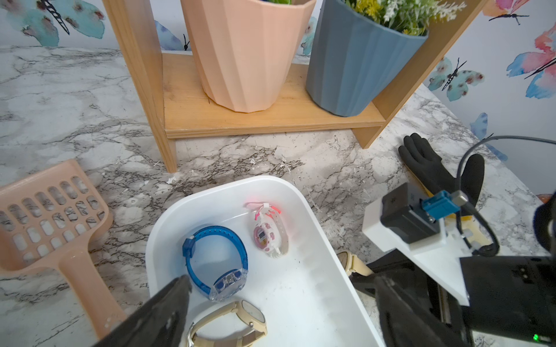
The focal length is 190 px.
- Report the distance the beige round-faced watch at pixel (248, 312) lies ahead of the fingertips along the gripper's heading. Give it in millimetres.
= 52
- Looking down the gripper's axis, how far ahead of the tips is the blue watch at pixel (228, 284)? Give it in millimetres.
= 64
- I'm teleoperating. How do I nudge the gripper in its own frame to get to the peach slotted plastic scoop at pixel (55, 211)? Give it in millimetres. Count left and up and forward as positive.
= [253, -42, 116]
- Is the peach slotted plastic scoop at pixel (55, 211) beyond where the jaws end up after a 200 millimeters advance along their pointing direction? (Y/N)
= N
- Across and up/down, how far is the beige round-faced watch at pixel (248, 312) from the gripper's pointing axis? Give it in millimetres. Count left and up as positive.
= [32, -110]
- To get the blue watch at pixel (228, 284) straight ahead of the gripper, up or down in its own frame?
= down
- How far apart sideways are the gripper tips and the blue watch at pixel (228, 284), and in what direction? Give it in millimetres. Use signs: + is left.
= 51
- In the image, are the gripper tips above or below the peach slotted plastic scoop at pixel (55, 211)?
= below
